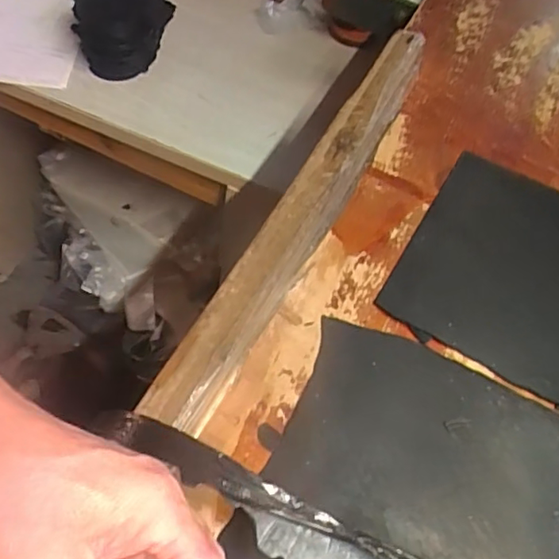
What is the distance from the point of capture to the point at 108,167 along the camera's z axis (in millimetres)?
1301

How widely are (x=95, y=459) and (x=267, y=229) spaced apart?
23.7cm

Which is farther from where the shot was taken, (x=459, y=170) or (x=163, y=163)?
(x=163, y=163)

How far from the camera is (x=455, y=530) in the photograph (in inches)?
13.52

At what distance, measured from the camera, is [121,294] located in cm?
119.4

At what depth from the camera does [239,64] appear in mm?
940

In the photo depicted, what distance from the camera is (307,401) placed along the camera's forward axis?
0.379m

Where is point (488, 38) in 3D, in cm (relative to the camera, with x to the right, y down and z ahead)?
(23.5, -27.1, 65.4)

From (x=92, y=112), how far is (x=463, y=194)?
0.510 m

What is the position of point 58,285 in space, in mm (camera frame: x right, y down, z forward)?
(-528, 14, 1392)

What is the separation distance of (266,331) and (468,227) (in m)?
0.200

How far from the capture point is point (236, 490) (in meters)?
0.306

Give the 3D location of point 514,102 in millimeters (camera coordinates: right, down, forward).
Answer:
(239, -181, 593)

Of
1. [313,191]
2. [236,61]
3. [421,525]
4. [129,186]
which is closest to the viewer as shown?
[421,525]

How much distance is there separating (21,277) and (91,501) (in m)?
1.373

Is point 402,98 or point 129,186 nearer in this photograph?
point 402,98

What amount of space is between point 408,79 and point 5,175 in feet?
3.771

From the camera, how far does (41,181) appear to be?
1.383 metres

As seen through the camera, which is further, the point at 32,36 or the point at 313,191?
the point at 32,36

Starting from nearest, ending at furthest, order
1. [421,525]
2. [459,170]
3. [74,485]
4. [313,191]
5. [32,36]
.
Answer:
[74,485] < [421,525] < [313,191] < [459,170] < [32,36]

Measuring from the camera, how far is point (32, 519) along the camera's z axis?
209 millimetres

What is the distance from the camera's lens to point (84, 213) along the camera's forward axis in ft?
4.213

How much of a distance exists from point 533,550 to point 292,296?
8.65 inches
